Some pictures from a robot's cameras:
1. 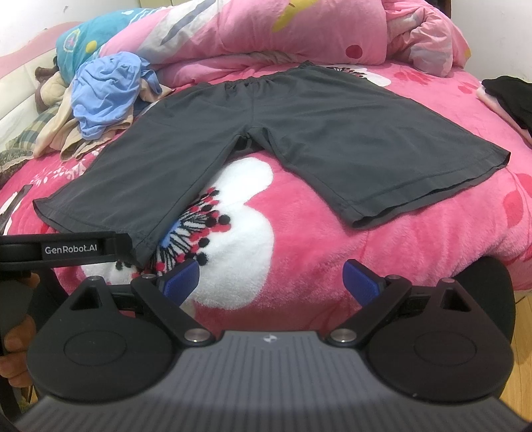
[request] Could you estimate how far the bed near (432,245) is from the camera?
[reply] Roughly 17.6 cm
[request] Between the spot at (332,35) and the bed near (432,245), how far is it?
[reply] Roughly 55.6 cm
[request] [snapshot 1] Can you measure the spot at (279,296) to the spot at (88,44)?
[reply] Roughly 114.1 cm
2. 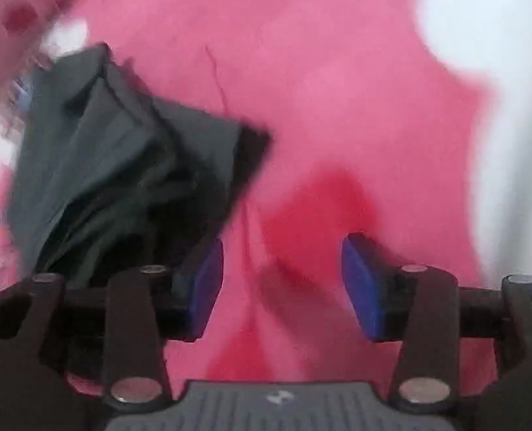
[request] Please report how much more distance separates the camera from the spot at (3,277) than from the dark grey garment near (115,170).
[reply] Roughly 14.6 cm
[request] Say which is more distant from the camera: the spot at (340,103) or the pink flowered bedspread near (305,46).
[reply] The pink flowered bedspread near (305,46)
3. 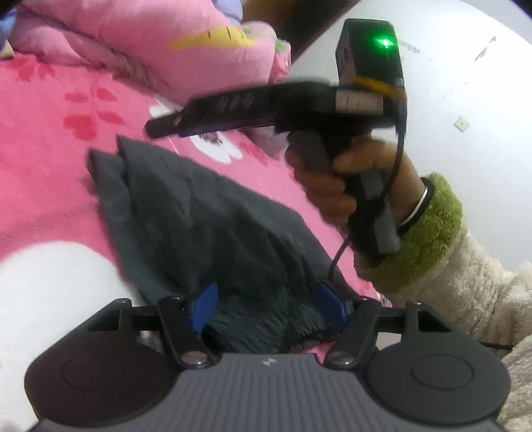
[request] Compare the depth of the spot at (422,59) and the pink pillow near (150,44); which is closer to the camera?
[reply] The pink pillow near (150,44)
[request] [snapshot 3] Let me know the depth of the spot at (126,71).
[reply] Roughly 40.1 cm
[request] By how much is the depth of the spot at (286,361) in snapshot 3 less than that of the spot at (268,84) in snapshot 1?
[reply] 39.8 cm
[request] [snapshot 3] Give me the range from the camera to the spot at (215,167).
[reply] Roughly 41.7 cm
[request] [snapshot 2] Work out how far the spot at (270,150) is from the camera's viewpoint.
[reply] Roughly 19.6 cm
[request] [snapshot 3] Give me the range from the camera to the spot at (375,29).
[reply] Roughly 11.4 cm
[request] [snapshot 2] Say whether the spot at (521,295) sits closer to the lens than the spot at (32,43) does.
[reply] Yes
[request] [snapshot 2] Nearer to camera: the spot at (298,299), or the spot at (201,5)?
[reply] The spot at (298,299)
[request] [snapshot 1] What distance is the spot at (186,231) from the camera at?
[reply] Roughly 22.1 cm
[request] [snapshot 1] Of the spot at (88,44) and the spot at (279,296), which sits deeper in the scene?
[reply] The spot at (88,44)
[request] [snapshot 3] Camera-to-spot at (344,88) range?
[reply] Roughly 12.8 cm
